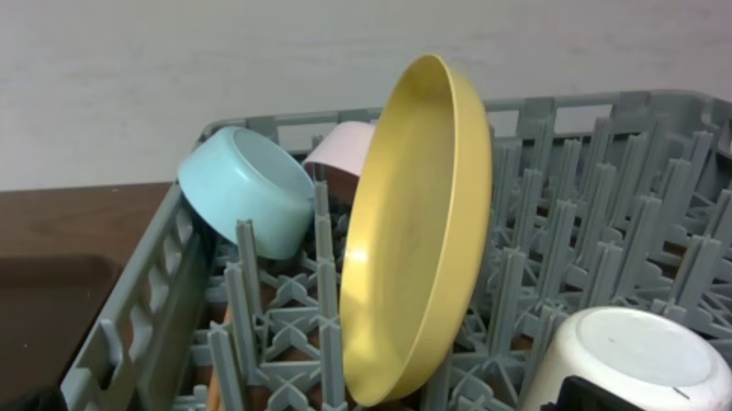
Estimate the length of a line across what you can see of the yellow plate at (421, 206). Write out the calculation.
Physical size ≈ 15.8 cm
Edges: (387, 400), (447, 68)
Apparent size = √((447 - 387)² + (400 - 68)²) = 337 px
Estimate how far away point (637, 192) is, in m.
0.463
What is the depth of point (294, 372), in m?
0.316
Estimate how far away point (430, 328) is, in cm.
19.0
